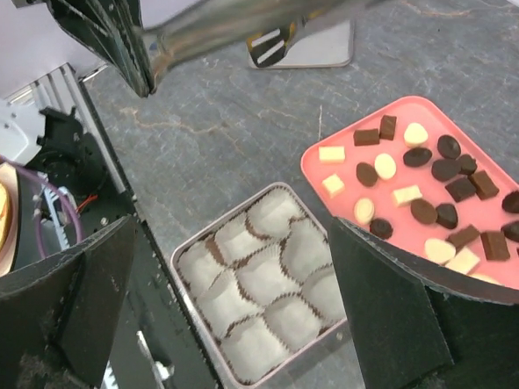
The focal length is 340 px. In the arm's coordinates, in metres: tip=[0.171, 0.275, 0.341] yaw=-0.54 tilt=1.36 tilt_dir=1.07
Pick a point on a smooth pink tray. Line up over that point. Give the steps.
Smooth pink tray: pixel (486, 215)
Going straight down, the gripper lands at: (282, 311)
Offset right in the image ≈ 0.266 m
Offset up in the image ≈ 0.108 m
Image right, in the arm's axes = (cos(yaw), sin(yaw)) = (cos(-0.54), sin(-0.54)) = (0.858, -0.514)
Image up, in the arm's axes = (-sin(yaw), cos(yaw)) = (0.514, 0.858)
Move = offset right * image right + offset up * image up = 0.266 * (0.858, -0.514) + 0.108 * (0.514, 0.858) = (0.284, -0.044) m
Goal = tip + move = (0.171, 0.275) + (0.284, -0.044) = (0.455, 0.231) m
Distance to move = sqrt(0.284^2 + (-0.044)^2) = 0.287 m
Lined up before the move (within 0.02 m)? 0.287 >= 0.02, so no
